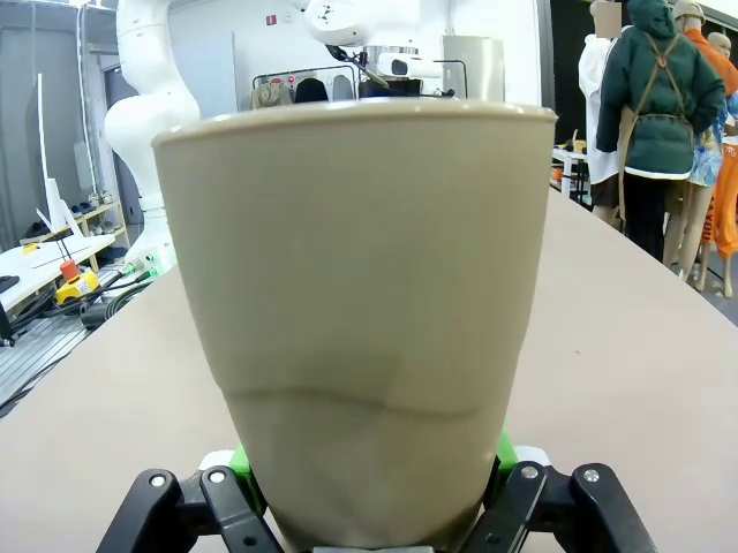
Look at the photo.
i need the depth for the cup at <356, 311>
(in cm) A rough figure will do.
6
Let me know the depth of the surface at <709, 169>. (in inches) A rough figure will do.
57
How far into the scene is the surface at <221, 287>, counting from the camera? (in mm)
65
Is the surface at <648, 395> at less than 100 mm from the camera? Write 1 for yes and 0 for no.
0
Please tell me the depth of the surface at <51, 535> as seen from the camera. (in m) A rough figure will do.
0.14
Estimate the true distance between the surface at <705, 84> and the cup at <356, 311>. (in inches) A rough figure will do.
80
